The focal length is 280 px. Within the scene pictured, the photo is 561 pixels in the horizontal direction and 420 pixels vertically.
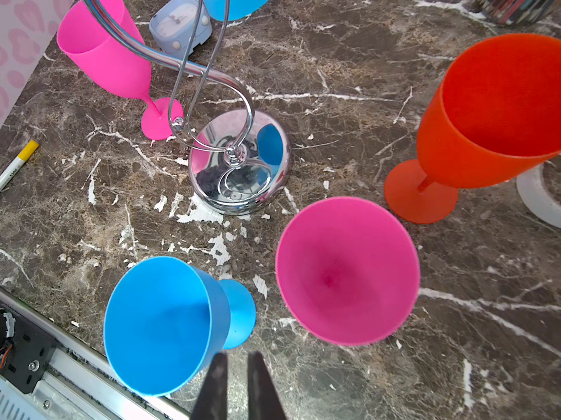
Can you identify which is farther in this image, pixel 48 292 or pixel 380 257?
pixel 48 292

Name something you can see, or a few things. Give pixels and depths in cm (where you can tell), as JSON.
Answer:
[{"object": "wine glass rack", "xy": [240, 167]}, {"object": "marker", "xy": [9, 173], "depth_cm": 42.0}]

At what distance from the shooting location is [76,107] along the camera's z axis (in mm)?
458

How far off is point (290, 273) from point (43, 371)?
386mm

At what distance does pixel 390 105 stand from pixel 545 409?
326mm

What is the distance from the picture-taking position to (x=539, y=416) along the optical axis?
0.290 metres

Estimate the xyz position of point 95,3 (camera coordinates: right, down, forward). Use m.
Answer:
(-0.116, -0.122, 0.157)

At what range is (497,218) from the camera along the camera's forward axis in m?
0.340

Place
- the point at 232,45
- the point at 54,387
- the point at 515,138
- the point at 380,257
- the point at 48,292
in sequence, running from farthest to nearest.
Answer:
the point at 232,45
the point at 48,292
the point at 54,387
the point at 515,138
the point at 380,257

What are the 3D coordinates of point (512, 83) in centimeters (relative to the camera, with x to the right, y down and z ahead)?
(16.5, -8.6, 23.3)

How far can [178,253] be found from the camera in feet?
1.189

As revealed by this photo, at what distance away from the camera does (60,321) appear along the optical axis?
1.150 ft

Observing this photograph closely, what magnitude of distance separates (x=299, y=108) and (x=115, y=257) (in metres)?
0.334

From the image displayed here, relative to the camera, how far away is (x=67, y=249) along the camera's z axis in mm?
381

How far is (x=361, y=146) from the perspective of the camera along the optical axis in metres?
0.379

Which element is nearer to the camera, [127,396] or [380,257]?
[380,257]

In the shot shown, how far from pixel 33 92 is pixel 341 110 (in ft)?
1.933

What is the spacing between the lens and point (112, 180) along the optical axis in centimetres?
40.5
